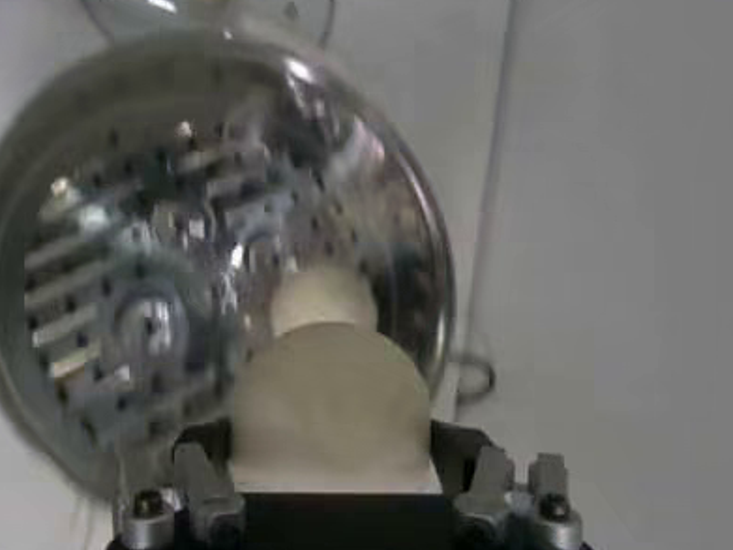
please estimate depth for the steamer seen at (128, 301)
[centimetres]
Around 40.6 centimetres.

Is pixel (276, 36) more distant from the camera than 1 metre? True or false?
false

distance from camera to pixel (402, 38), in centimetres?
73.7 centimetres or so.

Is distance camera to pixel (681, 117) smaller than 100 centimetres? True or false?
true

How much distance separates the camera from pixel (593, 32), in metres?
Somewhere near 0.695 metres.

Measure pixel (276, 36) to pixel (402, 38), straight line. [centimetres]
My estimate is 16.0 centimetres.

